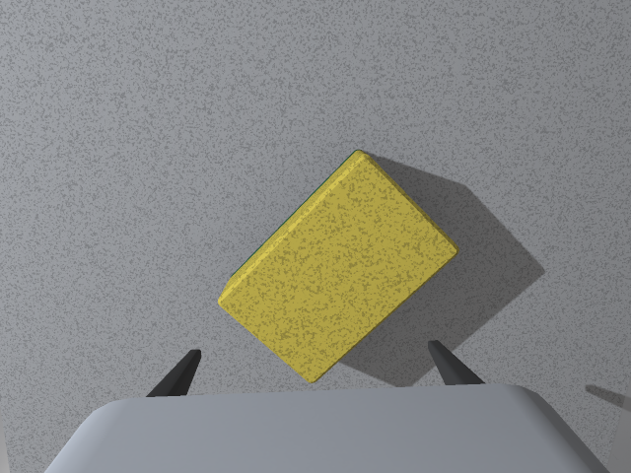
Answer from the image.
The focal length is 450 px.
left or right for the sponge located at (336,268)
Pretty sure it's right.
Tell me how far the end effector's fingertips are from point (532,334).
roughly 19.5 centimeters
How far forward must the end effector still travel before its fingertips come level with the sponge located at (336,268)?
8.3 centimeters along the approach axis.
